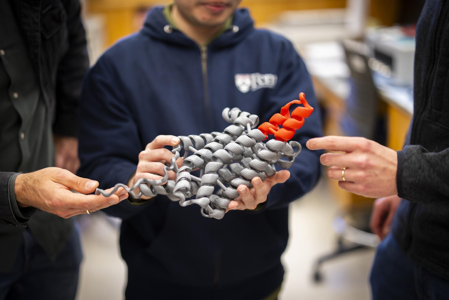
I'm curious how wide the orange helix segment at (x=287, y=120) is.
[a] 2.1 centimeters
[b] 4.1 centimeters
[b]
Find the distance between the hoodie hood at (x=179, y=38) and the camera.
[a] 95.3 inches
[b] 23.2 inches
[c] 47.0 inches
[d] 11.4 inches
[c]
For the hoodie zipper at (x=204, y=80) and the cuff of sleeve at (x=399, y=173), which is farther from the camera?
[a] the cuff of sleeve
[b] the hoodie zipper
[b]
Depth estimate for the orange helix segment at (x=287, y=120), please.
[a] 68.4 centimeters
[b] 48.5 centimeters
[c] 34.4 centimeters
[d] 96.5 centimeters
[d]
